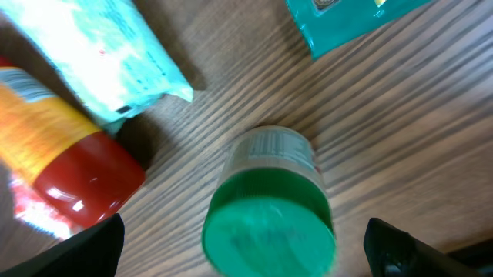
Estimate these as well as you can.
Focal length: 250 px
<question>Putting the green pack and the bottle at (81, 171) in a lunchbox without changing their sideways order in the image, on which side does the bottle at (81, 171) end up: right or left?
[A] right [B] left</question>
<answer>B</answer>
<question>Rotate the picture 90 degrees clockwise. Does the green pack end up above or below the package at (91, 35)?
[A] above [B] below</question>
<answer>B</answer>
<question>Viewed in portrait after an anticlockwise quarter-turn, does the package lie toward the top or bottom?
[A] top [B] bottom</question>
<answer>B</answer>
